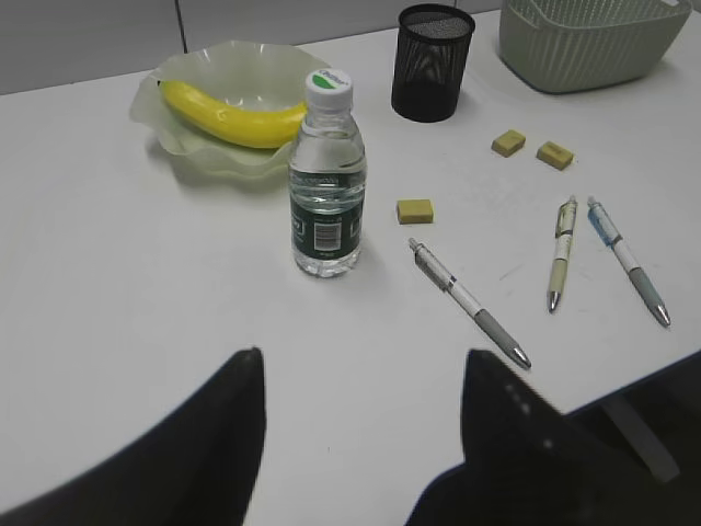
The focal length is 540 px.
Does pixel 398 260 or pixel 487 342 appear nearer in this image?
pixel 487 342

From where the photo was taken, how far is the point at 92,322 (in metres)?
0.414

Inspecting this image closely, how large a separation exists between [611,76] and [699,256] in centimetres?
27.9

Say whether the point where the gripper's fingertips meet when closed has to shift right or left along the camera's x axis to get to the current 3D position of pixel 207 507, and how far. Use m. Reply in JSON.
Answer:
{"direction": "left", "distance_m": 0.024}

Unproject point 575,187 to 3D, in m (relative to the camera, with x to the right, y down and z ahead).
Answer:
(0.228, -0.055, 0.550)

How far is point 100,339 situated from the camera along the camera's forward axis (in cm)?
40.4

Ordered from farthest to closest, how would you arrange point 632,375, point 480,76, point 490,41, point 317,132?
point 490,41 > point 480,76 > point 632,375 > point 317,132

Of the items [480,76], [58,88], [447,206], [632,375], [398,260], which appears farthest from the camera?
[480,76]

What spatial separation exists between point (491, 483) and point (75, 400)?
351mm

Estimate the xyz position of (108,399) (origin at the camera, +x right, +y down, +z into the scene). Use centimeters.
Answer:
(-16.5, 10.8, 37.1)

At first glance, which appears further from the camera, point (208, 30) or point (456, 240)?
point (208, 30)

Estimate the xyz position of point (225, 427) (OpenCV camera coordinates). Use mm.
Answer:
(-21, 31, 89)

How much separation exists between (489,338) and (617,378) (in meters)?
0.094

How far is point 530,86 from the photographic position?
683 mm

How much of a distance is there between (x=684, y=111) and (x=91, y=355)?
69.1 centimetres

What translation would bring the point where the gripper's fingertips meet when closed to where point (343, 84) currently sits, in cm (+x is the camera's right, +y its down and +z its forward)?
(-0.7, -13.5, 22.5)

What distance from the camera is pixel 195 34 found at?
26.45 inches

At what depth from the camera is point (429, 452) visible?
0.356m

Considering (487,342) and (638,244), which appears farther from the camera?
(638,244)

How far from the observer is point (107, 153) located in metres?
0.556

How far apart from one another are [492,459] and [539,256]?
410 mm

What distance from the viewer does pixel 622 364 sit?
0.408 m

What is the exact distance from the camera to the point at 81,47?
2.053 feet

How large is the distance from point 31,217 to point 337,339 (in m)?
0.303

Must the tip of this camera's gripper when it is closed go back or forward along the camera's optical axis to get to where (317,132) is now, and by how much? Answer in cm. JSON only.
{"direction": "forward", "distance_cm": 24.0}

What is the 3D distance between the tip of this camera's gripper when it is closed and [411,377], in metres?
0.283

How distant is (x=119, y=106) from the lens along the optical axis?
61.6 cm
